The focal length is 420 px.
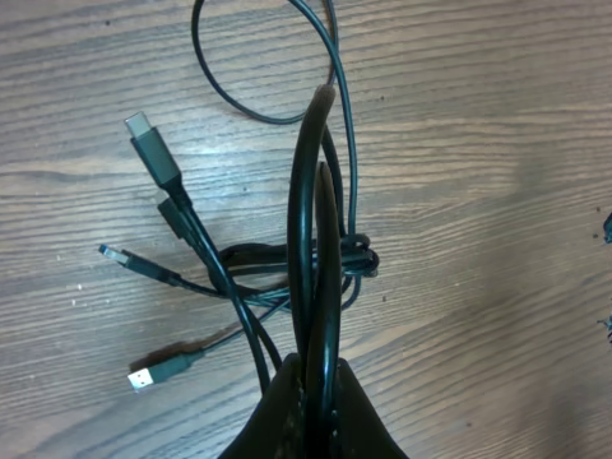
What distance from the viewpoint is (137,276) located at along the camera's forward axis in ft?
0.940

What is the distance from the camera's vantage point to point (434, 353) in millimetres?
341

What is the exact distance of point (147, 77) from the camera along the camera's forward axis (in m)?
0.292

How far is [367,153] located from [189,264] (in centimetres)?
16.1

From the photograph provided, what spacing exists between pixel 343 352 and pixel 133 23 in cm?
28.3

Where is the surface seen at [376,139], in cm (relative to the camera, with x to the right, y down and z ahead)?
(5.7, -7.3, 33.3)

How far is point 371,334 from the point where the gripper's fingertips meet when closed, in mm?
243

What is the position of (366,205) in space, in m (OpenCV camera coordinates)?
(0.049, -0.019, 0.329)

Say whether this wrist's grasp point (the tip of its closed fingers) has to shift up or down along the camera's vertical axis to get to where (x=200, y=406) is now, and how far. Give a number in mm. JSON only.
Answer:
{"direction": "down", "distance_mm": 91}

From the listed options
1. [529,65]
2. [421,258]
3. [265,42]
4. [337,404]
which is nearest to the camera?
[337,404]

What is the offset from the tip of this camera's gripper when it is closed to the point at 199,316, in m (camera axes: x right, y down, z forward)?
(-0.078, 0.028, 0.201)

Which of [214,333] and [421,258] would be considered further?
[421,258]

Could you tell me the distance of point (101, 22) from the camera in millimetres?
285

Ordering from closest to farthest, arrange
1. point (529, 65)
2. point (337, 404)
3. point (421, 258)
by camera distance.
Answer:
point (337, 404), point (421, 258), point (529, 65)

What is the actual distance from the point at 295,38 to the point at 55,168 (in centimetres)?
19.4

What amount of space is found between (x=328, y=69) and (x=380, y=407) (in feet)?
0.889

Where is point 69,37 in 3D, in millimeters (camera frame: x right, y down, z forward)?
(-157, -128, 281)

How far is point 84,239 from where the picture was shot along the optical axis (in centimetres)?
27.9

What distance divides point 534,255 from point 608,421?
7.21 inches

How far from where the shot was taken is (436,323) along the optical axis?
1.123ft

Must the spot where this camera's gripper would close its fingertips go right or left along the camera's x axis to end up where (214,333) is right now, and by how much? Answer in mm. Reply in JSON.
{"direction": "left", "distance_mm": 68}

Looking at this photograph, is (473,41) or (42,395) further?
(473,41)

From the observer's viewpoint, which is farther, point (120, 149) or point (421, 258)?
point (421, 258)

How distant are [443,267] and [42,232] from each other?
0.296 m

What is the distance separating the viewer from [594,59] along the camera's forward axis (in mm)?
394

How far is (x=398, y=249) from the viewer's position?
0.335 meters

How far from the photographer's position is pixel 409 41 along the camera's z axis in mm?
344
